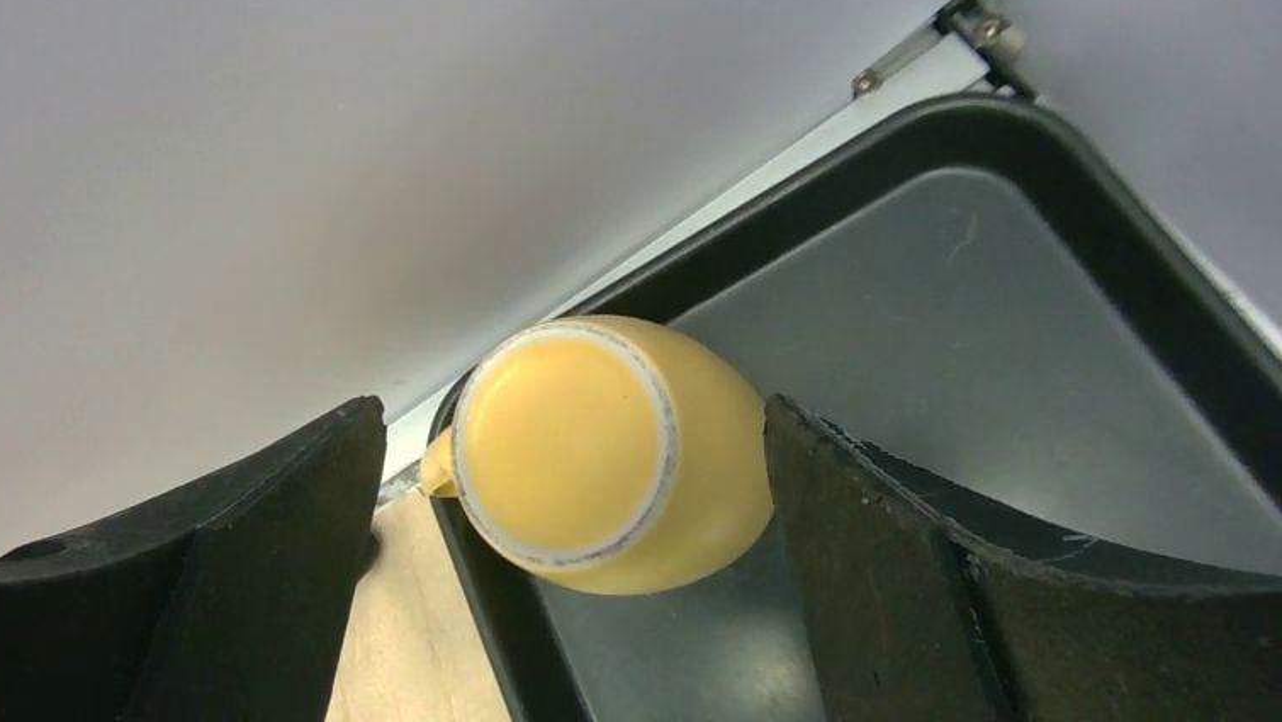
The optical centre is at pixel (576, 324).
Prompt: Where would the yellow mug be in the camera's coordinate system (x right, y down, z forward)? Give x, y, z in meters.
Response: (0.005, 0.031, 0.166)

